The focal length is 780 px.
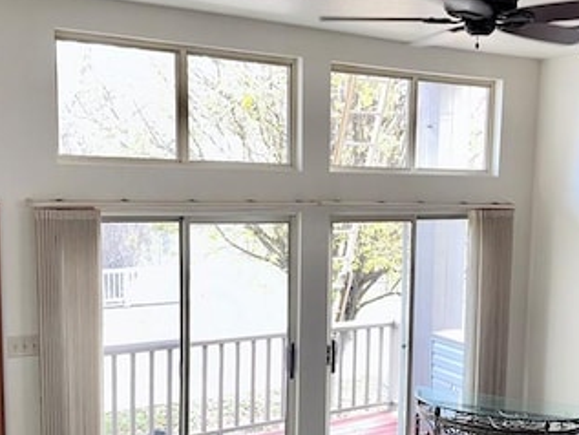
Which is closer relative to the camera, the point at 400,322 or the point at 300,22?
the point at 300,22

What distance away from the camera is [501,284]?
18.5ft

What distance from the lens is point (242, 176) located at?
4.90m

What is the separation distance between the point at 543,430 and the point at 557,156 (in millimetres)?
2070

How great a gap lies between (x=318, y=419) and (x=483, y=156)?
7.58 feet

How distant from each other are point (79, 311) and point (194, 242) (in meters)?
0.82

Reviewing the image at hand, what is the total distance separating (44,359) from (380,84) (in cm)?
277

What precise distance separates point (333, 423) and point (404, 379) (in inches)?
26.6

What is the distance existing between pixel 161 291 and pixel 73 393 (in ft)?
2.57

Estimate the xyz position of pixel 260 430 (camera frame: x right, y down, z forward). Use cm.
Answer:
(-20, 150, 548)

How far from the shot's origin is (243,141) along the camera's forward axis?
197 inches

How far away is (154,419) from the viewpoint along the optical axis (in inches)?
201

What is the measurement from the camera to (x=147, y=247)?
479 cm

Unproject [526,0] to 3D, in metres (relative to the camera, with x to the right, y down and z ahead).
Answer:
(1.19, -1.09, 3.85)

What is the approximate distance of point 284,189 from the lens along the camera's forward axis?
16.4 ft

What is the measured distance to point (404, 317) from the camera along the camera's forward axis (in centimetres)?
563

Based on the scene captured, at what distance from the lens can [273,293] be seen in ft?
16.9

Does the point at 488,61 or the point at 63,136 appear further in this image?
the point at 488,61

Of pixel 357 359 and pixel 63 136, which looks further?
pixel 357 359

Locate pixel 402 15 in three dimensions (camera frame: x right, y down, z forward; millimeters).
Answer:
(627, -1108, 4307)

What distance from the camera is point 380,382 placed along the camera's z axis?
5.98 m
